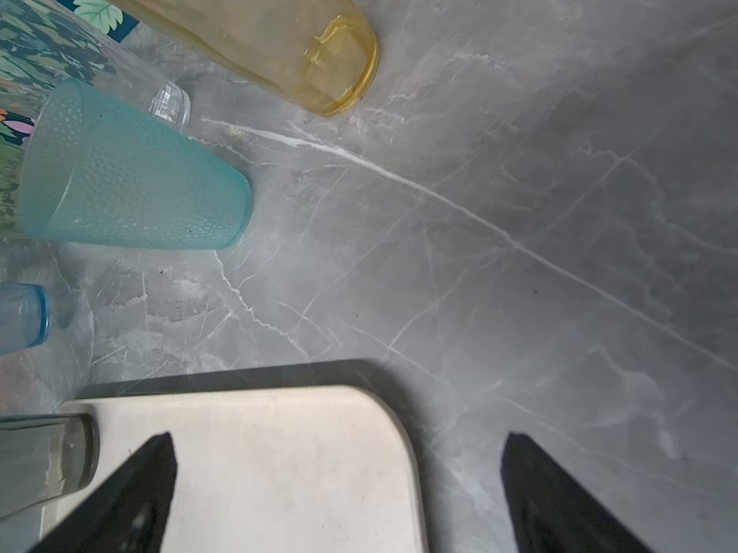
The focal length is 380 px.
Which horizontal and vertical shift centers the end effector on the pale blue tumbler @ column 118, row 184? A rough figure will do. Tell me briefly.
Jog 10 centimetres left and 3 centimetres up.

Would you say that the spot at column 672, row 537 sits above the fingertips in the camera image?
No.

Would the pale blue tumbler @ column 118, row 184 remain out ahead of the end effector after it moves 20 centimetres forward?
No.

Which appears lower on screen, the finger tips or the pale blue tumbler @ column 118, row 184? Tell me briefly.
In the image, the finger tips appear lower than the pale blue tumbler @ column 118, row 184.

